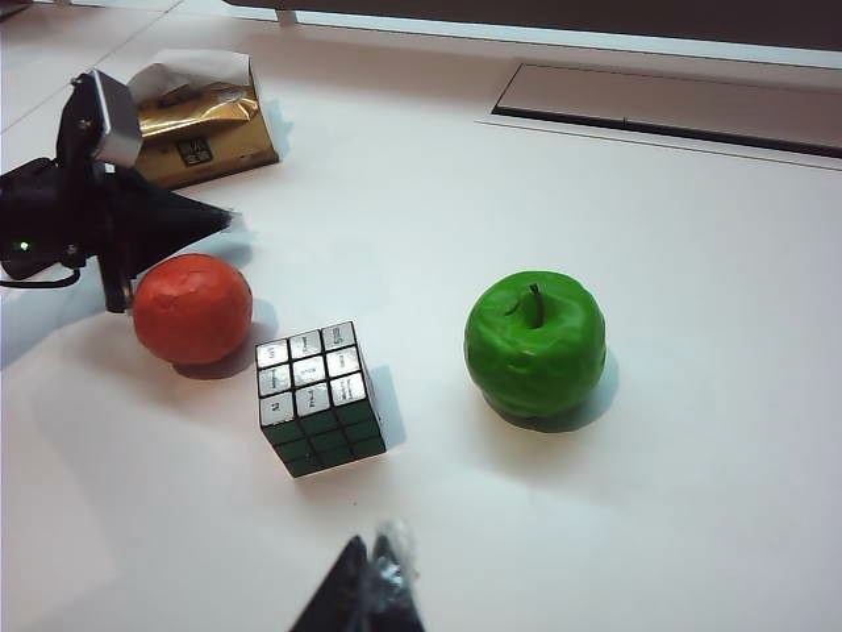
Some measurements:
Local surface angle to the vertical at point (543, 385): 14°
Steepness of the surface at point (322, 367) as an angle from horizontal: 1°
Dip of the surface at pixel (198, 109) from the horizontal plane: 11°
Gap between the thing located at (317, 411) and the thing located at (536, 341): 5.4 centimeters
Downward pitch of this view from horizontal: 50°
